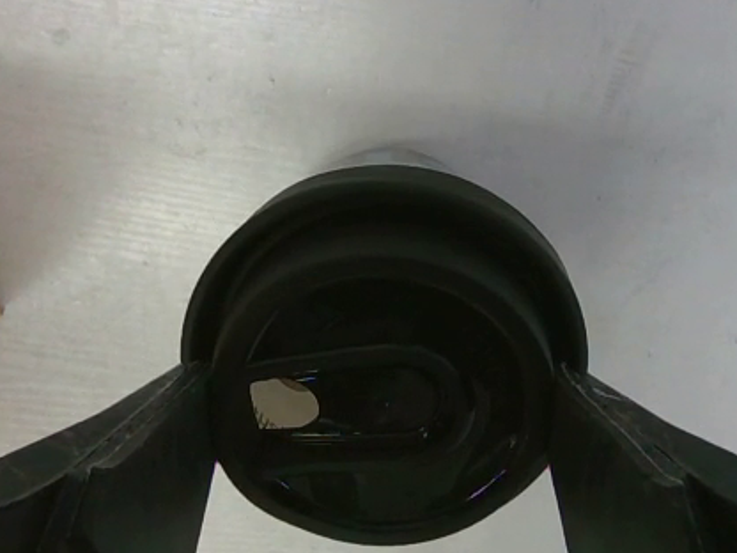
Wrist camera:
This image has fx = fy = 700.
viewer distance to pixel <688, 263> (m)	0.249
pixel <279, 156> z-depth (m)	0.234
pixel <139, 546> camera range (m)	0.098
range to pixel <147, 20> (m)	0.216
